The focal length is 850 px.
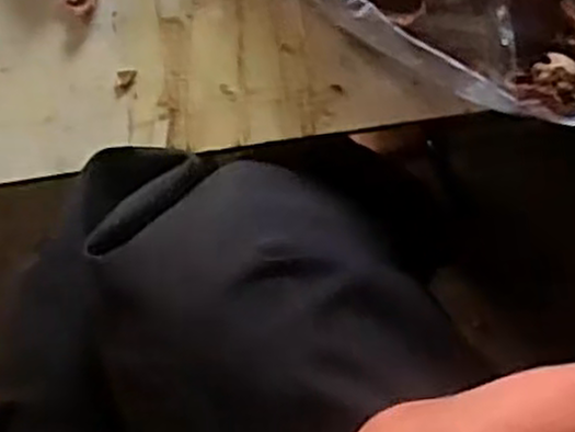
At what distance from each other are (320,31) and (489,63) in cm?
8.9

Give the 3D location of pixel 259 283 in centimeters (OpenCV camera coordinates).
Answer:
(-1.1, 2.7, 34.0)

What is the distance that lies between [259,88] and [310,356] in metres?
0.161

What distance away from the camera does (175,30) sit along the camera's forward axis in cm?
44.7

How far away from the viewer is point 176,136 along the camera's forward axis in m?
0.440

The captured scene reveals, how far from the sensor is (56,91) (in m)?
0.454

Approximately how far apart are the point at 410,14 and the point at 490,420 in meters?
0.262

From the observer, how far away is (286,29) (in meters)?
0.440

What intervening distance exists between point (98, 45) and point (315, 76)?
118 mm

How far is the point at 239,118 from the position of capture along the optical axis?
43.9 centimetres

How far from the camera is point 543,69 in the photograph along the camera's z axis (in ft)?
1.305

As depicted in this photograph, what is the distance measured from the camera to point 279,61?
440 mm

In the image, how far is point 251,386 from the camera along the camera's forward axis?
1.144ft

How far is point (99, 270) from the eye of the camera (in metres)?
0.348

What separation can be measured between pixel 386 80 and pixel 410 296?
0.110 m

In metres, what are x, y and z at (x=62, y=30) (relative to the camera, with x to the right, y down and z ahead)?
(-0.120, -0.099, 0.454)

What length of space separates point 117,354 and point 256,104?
0.498ft

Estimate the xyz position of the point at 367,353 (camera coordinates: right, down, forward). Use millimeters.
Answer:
(34, 59, 359)
